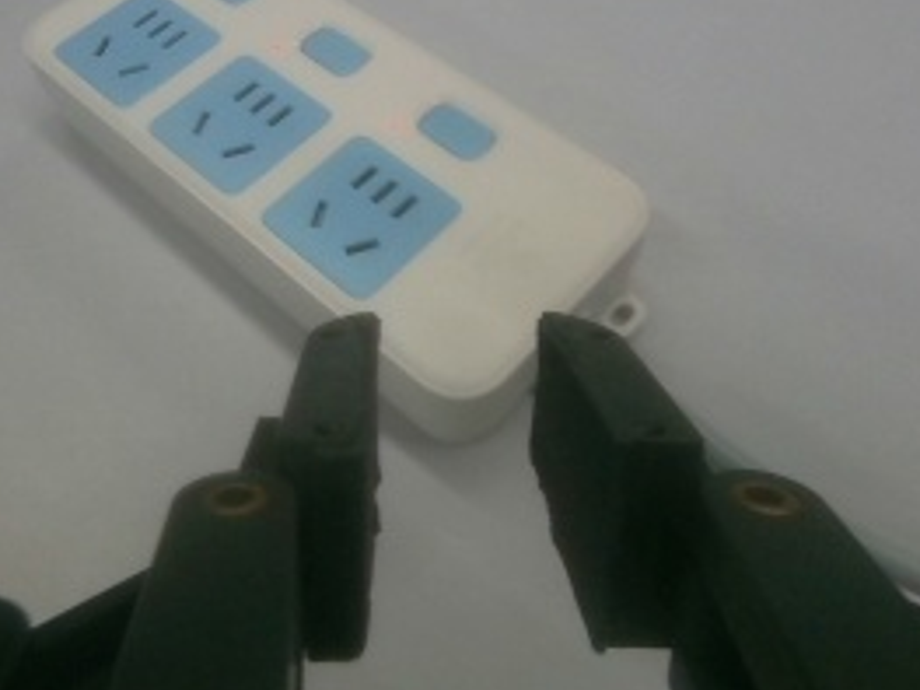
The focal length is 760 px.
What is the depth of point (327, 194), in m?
0.177
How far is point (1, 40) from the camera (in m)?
0.250
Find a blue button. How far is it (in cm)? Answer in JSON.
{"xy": [460, 134], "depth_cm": 18.3}
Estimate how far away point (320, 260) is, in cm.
16.8
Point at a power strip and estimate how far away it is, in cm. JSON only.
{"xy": [379, 190], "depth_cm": 17.6}
